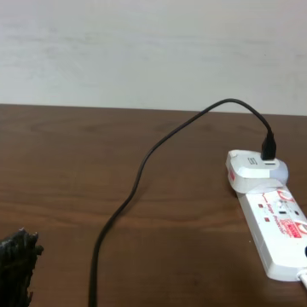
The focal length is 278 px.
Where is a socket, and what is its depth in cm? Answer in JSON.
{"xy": [274, 223], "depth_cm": 30.2}
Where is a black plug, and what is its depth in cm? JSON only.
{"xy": [268, 154], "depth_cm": 34.4}
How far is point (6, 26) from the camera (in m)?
0.532
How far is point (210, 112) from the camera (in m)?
0.618
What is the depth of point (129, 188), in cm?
38.4
